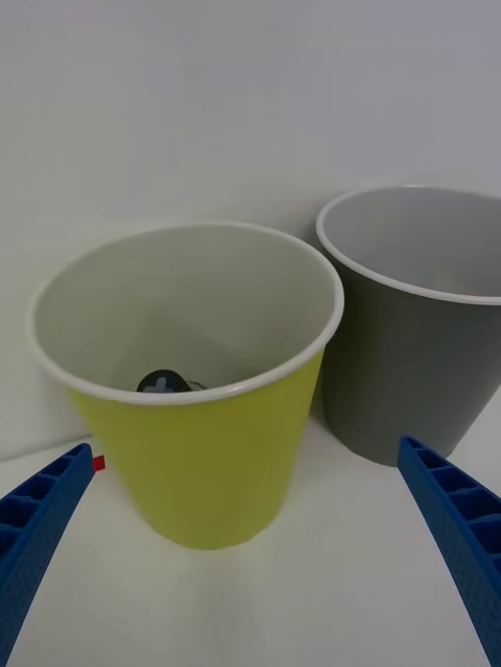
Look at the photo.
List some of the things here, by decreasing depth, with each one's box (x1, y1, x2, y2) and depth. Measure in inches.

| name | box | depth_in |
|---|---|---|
| small red object | [93, 455, 105, 472] | 17.2 |
| yellow-green bucket | [28, 222, 343, 549] | 16.4 |
| gray bucket | [317, 186, 501, 465] | 12.3 |

